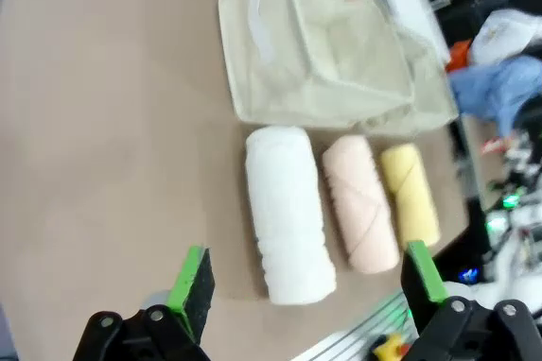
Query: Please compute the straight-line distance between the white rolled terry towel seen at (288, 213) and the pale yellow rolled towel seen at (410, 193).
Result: 34.6 centimetres
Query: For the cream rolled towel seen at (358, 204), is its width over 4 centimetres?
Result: Yes
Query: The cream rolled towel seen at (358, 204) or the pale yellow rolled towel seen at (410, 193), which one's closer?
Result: The cream rolled towel
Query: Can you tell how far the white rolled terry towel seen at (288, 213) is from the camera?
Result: 37.4 centimetres
